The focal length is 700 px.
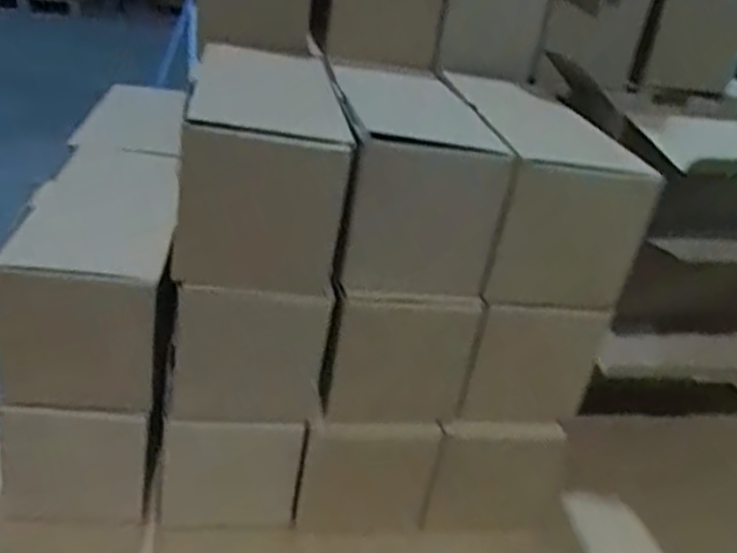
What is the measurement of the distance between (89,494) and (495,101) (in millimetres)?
427

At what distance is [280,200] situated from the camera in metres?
0.436

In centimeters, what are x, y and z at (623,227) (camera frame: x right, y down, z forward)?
(15.4, -3.0, 42.4)

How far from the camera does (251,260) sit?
47.3 cm

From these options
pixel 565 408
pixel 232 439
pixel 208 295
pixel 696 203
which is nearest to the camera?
pixel 208 295

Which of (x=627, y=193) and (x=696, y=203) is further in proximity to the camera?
(x=696, y=203)

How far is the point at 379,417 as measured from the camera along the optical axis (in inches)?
18.69

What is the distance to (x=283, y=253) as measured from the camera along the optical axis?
18.87 inches

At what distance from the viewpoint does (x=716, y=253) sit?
0.557m

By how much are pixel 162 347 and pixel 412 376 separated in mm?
160

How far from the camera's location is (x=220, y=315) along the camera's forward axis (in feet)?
1.371

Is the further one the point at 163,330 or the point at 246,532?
the point at 246,532

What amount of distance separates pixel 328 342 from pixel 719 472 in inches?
17.34

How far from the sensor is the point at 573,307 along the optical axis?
453mm

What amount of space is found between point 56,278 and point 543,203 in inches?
11.07

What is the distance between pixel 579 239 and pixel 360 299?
0.137 m

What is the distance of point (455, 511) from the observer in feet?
1.675

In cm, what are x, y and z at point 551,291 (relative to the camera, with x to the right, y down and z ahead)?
(11.6, 0.9, 44.3)

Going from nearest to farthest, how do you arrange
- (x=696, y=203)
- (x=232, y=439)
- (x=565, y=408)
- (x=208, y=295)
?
(x=208, y=295)
(x=232, y=439)
(x=565, y=408)
(x=696, y=203)

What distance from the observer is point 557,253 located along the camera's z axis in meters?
0.429

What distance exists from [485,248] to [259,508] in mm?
240

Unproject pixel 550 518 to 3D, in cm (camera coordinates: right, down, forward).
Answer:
(13.2, 17.5, 50.8)

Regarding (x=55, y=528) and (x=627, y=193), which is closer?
(x=627, y=193)
